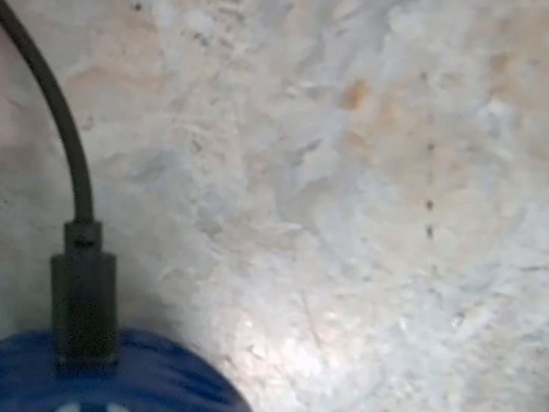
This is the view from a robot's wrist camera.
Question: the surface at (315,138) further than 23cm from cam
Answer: no

